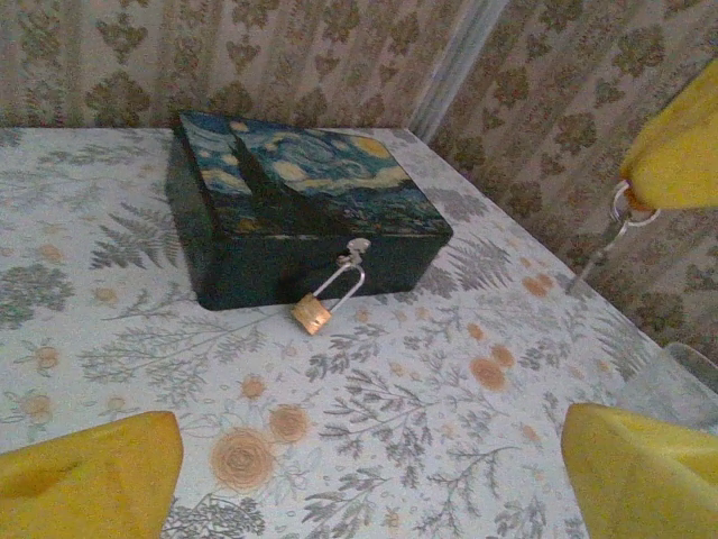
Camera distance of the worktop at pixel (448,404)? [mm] 396 mm
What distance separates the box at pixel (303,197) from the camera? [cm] 38.2 cm
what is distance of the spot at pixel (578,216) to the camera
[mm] 734 mm
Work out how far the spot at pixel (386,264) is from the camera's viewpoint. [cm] 42.6 cm
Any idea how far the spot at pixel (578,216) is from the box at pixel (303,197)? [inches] 21.5 in
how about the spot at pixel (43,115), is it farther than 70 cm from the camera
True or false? false
